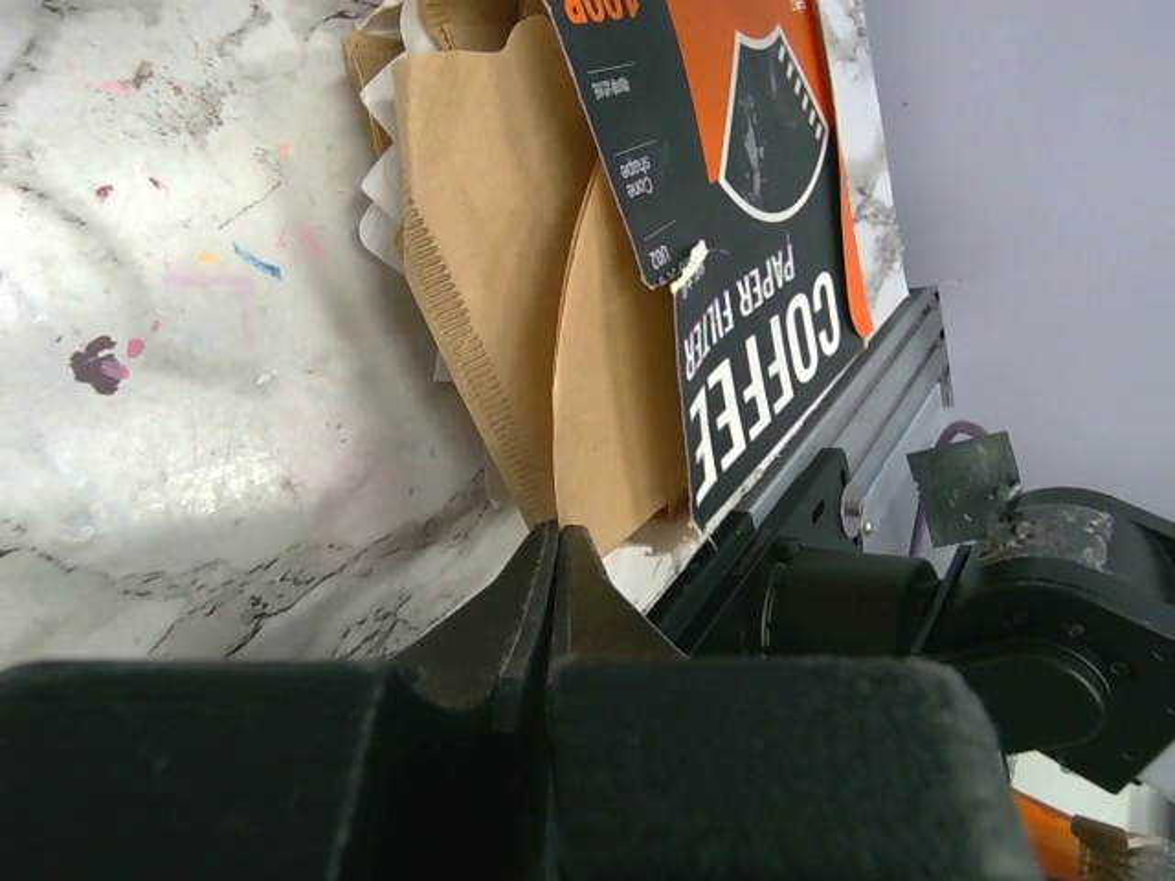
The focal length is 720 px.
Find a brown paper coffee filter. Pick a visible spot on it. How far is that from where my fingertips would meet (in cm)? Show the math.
Where the fingertips would meet: pixel (560, 540), depth ≈ 14.9 cm
Brown paper coffee filter: pixel (496, 138), depth ≈ 14.1 cm
Forward = object depth - fingertip depth = 14.1 - 14.9 = -0.8 cm
Right of the fingertips ≈ -1.2 cm
Down from the fingertips ≈ -8.0 cm
Distance = sqrt(forward^2 + right^2 + down^2) = sqrt((-0.8)^2 + (-1.2)^2 + (-8.0)^2) = 8.1 cm
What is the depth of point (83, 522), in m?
0.122
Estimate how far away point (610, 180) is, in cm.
14.0
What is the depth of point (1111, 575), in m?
0.212
